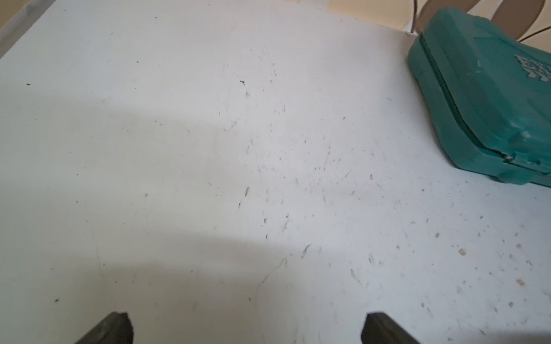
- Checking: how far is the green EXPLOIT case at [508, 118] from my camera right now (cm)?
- roughly 21.3 centimetres
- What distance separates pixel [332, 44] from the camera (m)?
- roughly 0.318 metres
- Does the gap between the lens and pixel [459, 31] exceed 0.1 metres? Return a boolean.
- true
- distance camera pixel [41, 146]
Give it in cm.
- roughly 14.7 centimetres
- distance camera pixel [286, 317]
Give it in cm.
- roughly 13.6 centimetres
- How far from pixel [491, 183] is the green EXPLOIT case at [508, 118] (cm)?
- roughly 6.7 centimetres
